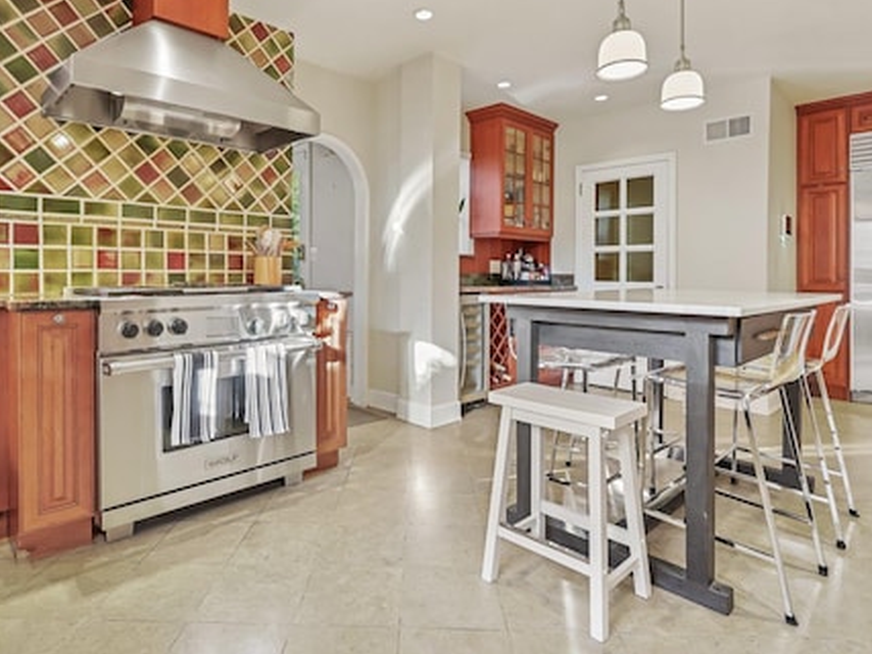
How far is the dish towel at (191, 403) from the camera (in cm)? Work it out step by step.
Endpoints: (195, 350), (194, 444)
True span ≈ 38.2 cm
Span in pixels = √((195 − 194)² + (444 − 350)²) = 94 px
Focal length ≈ 540 px
Distance from the camera = focal length × true span ÷ span in pixels = 540 × 38.2 ÷ 94 = 219.4 cm
